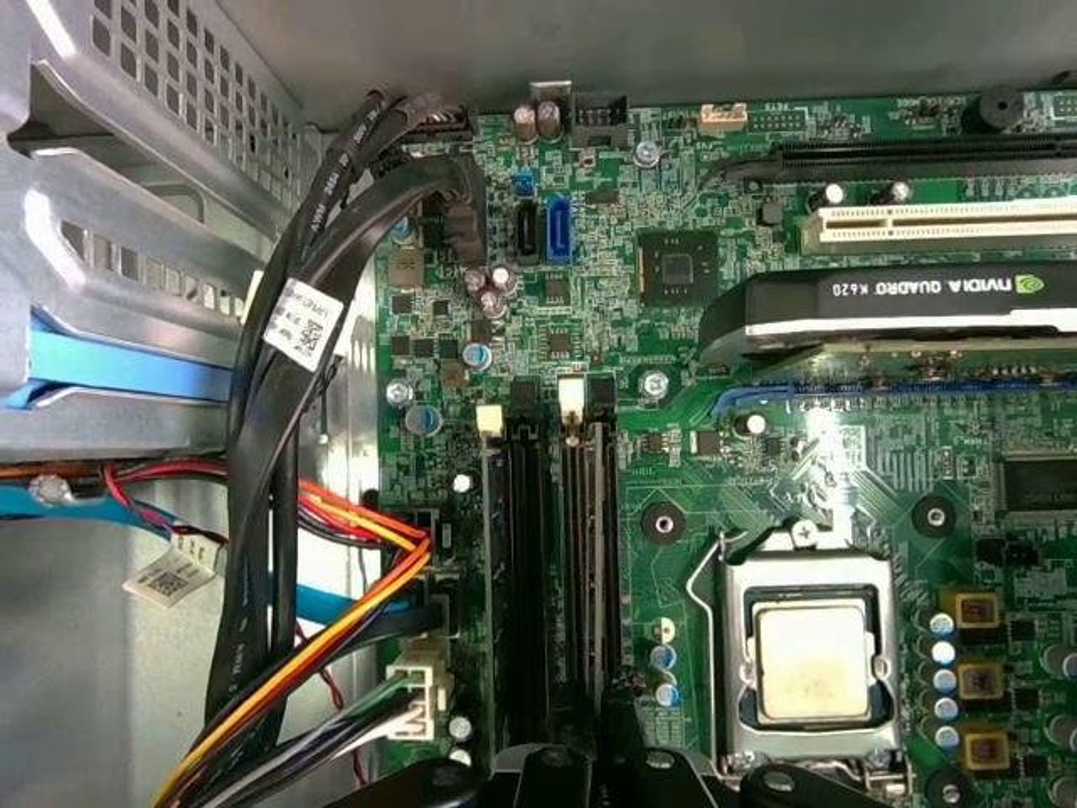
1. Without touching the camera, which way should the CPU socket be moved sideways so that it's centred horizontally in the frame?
left
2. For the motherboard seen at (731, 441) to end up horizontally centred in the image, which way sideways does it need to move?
left
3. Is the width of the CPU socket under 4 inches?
yes
